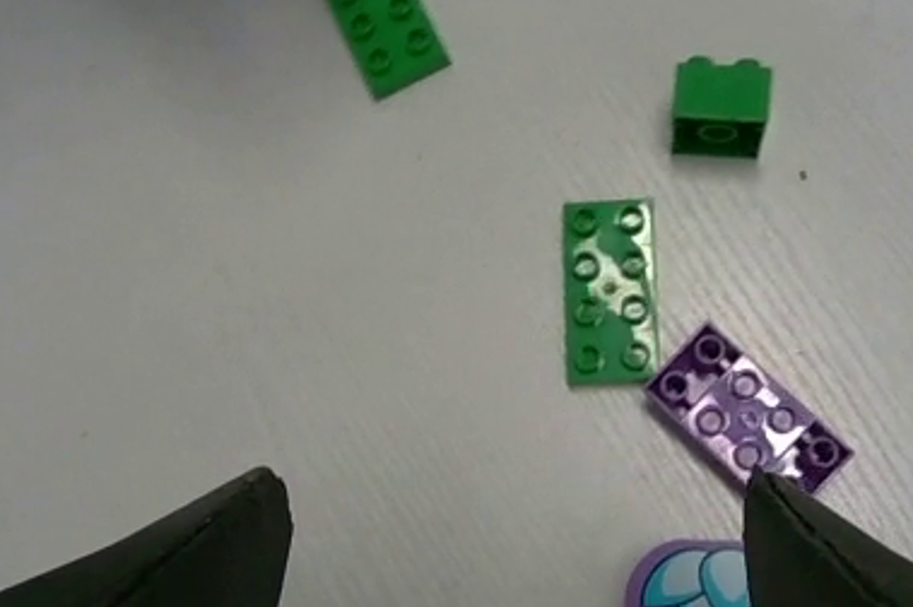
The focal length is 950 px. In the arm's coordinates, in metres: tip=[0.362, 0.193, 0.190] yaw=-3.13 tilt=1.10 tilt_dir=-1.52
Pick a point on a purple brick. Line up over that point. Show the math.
Purple brick: at (716, 396)
Going straight down, the gripper lands at: (578, 543)
Gap right in the image: about 0.046 m
Gap up in the image: about 0.045 m
Image right, in the arm's axes = (cos(yaw), sin(yaw)) = (cos(-3.13), sin(-3.13)) = (-1.000, -0.012)
Image up, in the arm's axes = (-sin(yaw), cos(yaw)) = (0.012, -1.000)
Move = gap right * image right + gap up * image up = 0.046 * (-1.000, -0.012) + 0.045 * (0.012, -1.000) = (-0.045, -0.046) m
Goal = tip + move = (0.362, 0.193) + (-0.045, -0.046) = (0.317, 0.147) m
Distance to move = sqrt((-0.045)^2 + (-0.046)^2) = 0.064 m
Lined up before moving (within 0.02 m)? 0.064 >= 0.02, so no
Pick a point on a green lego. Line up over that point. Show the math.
Green lego: at (379, 13)
Going straight down, the gripper lands at: (578, 543)
Gap right in the image: about -0.074 m
Gap up in the image: about 0.194 m
Image right, in the arm's axes = (cos(yaw), sin(yaw)) = (cos(-3.13), sin(-3.13)) = (-1.000, -0.012)
Image up, in the arm's axes = (-sin(yaw), cos(yaw)) = (0.012, -1.000)
Move = gap right * image right + gap up * image up = -0.074 * (-1.000, -0.012) + 0.194 * (0.012, -1.000) = (0.076, -0.193) m
Goal = tip + move = (0.362, 0.193) + (0.076, -0.193) = (0.438, 0.000) m
Distance to move = sqrt(0.076^2 + (-0.193)^2) = 0.207 m
Lined up before moving (within 0.02 m)? 0.207 >= 0.02, so no
